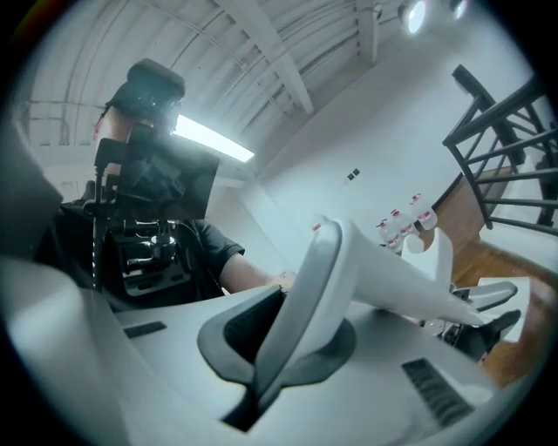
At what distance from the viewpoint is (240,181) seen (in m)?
2.453

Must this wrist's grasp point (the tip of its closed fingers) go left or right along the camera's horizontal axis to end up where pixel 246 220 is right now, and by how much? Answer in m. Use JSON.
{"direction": "left", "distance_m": 0.732}

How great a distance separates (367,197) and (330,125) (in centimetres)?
138.5

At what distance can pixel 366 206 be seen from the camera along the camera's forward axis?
188.7 cm

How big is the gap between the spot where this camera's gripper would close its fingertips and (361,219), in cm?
226.9

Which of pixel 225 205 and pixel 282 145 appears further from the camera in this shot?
pixel 225 205

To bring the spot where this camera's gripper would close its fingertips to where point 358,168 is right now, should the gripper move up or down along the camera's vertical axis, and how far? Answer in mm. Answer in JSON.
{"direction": "up", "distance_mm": 880}

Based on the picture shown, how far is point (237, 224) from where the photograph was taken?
2.977m

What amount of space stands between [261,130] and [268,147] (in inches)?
14.74

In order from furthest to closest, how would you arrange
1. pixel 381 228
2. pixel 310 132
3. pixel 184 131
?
pixel 310 132 > pixel 381 228 > pixel 184 131

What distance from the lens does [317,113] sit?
76.36 inches

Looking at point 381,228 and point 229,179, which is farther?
point 229,179

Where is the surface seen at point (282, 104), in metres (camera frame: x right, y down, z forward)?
(0.054, -1.952, 1.795)

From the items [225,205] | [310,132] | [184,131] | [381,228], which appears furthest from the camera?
[225,205]

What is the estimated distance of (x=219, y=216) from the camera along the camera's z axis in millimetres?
3182

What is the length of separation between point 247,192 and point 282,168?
2.779ft

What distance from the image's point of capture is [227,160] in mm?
2221

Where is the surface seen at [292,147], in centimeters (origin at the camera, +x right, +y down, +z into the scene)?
(23.5, -132.7, 223.5)

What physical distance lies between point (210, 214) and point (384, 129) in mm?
4157

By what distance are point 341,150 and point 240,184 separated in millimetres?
1961

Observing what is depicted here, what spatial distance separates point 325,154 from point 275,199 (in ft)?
3.935

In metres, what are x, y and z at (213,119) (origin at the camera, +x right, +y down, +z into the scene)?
(-0.885, -1.334, 1.392)

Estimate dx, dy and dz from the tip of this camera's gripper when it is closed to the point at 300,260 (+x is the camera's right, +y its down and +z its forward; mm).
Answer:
(388, 690, 2245)

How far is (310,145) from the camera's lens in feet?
6.890

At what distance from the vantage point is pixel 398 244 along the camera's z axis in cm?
149.6

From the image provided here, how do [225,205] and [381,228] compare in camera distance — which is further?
[225,205]

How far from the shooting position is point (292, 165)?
229.0cm
